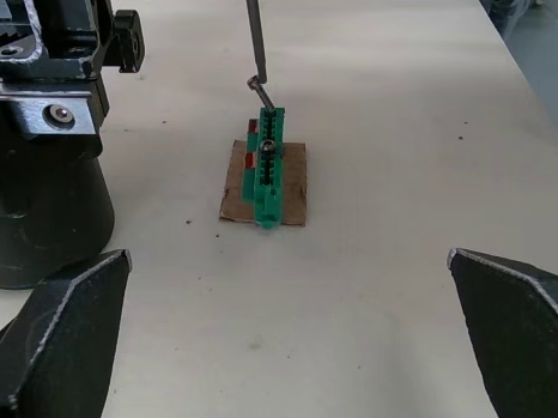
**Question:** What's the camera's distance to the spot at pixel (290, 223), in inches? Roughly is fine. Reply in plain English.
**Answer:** The spot at pixel (290, 223) lies at roughly 6in from the camera.

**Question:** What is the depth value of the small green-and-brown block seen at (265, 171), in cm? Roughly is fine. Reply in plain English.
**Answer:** In this image, the depth of the small green-and-brown block seen at (265, 171) is roughly 15cm.

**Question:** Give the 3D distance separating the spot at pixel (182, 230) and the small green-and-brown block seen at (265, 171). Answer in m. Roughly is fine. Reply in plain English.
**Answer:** Going straight from the spot at pixel (182, 230) to the small green-and-brown block seen at (265, 171) covers 0.03m.

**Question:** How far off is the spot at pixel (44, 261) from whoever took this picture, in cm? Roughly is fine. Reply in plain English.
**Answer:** The spot at pixel (44, 261) has a depth from the camera of 13cm.

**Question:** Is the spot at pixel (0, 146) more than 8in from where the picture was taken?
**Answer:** nope

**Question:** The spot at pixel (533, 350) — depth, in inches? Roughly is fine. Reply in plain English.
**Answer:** Measured from the camera, the spot at pixel (533, 350) is 3in away.

